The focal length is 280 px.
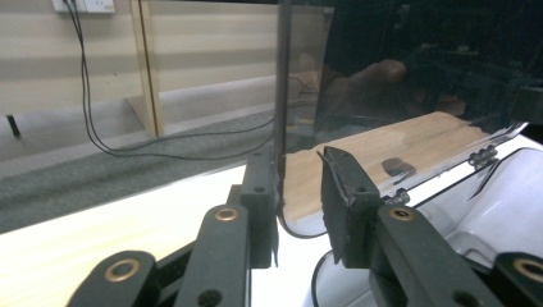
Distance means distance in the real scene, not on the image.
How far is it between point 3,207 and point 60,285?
3.697ft

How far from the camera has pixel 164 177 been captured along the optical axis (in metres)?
1.198

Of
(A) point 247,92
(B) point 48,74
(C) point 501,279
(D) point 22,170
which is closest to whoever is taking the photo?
(C) point 501,279

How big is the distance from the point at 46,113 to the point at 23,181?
19.71 inches

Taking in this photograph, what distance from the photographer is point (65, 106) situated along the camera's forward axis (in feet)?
3.487

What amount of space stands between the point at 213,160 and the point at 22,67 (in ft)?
2.489

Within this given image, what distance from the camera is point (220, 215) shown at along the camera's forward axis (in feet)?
0.235

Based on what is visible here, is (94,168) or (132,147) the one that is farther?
(132,147)

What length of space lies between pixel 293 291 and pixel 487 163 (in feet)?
0.529

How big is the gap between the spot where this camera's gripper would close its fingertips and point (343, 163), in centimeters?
2.5

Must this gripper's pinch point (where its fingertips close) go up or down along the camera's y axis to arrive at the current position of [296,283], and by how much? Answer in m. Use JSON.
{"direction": "down", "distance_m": 0.085}

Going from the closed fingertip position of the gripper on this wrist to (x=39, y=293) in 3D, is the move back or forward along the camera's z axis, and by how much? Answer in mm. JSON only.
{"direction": "forward", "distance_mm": 74}

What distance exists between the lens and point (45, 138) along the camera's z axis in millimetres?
1272

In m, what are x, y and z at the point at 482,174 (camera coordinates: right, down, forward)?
(0.150, 0.015, 0.196)

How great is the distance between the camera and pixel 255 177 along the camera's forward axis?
0.290ft

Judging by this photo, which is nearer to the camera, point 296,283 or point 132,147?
point 296,283

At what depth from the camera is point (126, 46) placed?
106.9 cm

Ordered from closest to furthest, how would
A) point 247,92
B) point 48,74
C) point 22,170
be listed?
point 48,74 → point 22,170 → point 247,92

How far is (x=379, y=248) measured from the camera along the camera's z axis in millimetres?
72

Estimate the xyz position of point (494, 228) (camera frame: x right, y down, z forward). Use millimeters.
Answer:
(197, 66, 243)

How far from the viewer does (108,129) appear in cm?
138.1

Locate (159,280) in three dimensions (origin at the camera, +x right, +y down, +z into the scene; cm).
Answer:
(-2.4, 2.8, 6.0)

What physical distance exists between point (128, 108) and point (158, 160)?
1.605 ft

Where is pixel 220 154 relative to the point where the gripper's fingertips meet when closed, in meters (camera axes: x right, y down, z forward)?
(-0.261, -0.006, 1.256)

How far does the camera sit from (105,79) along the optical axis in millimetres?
1091

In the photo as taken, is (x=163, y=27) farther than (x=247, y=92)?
No

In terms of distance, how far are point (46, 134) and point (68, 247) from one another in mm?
1410
